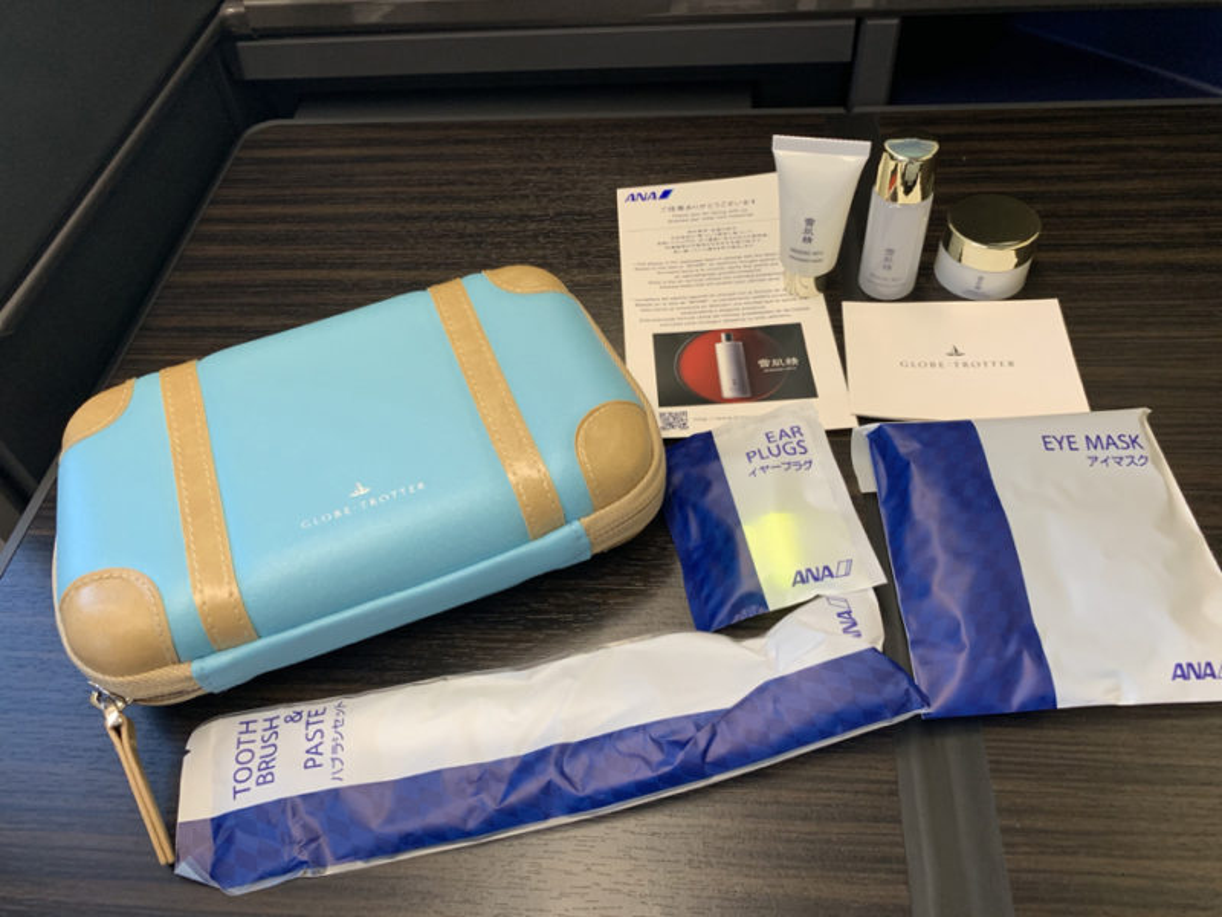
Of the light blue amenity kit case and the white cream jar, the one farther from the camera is the white cream jar.
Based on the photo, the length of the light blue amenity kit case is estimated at 196 millimetres.
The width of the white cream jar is 43 millimetres.
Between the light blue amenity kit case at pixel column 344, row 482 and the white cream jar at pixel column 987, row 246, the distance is 259 millimetres.
